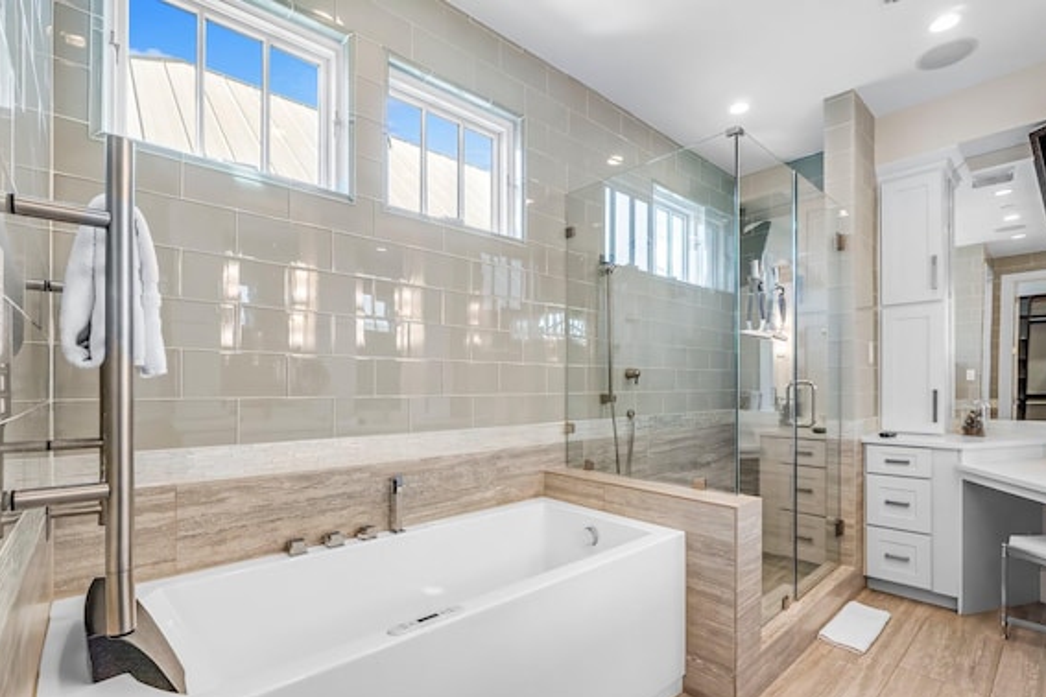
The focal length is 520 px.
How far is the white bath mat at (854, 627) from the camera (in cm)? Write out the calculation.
Opposite edges: (818, 637), (890, 613)
Real span ≈ 38.0 cm
Apparent span = √((890 - 818)² + (637 - 613)²) = 76 px
Depth = focal length · real span / apparent span = 520 · 38.0 / 76 = 260.0 cm
